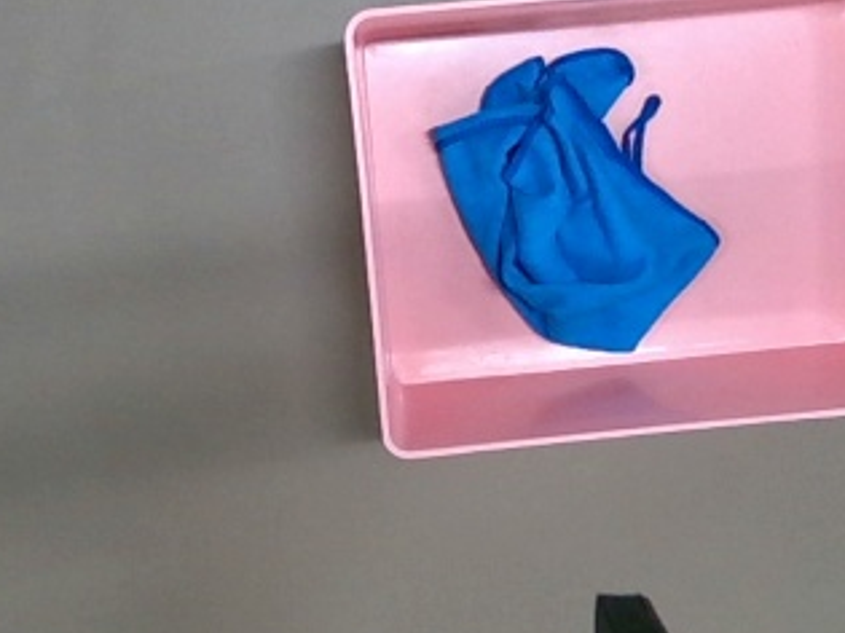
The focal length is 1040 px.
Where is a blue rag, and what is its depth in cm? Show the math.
Position in the image: (572, 218)
Edges: (512, 67), (645, 333)
Size in the image = √((645 − 512)² + (333 − 67)²) = 297 px
Real size ≈ 18.2 cm
Depth = focal length × real size / size in the image = 1040 × 18.2 / 297 = 63.7 cm
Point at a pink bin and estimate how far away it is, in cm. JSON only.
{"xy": [661, 406], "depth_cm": 60.3}
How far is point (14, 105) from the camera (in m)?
0.634
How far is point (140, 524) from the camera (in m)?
0.679
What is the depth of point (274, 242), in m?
0.650
